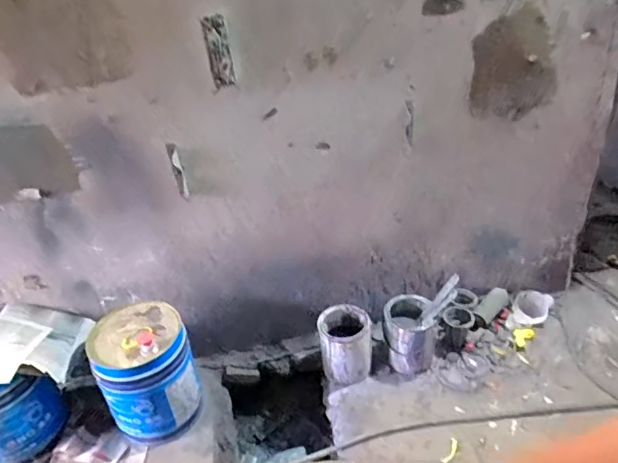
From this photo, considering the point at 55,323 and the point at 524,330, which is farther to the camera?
the point at 524,330

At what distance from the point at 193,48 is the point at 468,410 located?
1.278 meters

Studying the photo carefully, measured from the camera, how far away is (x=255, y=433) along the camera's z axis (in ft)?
5.832

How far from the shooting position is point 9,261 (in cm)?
145.2

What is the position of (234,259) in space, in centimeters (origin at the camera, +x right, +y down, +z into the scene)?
(-24.3, 9.2, 157.2)

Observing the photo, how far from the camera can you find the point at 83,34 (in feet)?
3.656

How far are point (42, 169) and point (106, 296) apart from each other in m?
0.471

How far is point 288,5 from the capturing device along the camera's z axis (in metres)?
1.236

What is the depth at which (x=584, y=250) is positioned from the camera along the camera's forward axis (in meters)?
1.997

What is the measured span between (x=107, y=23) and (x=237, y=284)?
87.7cm

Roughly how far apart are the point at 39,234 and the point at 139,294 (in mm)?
349

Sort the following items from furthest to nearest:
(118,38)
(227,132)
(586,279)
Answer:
(586,279) → (227,132) → (118,38)

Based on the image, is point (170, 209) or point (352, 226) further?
point (352, 226)

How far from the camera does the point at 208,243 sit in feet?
4.988

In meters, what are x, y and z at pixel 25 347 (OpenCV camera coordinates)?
(-0.808, 0.330, 1.368)

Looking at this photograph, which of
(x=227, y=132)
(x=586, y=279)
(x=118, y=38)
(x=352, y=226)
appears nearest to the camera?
(x=118, y=38)

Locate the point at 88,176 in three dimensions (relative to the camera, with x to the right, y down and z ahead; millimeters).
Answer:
(-611, -153, 1328)

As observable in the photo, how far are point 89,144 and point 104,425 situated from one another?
888 millimetres

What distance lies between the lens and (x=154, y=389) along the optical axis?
4.531 ft

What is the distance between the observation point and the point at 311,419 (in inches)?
69.12

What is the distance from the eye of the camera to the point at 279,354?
1749mm

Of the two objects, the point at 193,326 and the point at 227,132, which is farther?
the point at 193,326

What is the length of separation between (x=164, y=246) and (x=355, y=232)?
0.617 metres
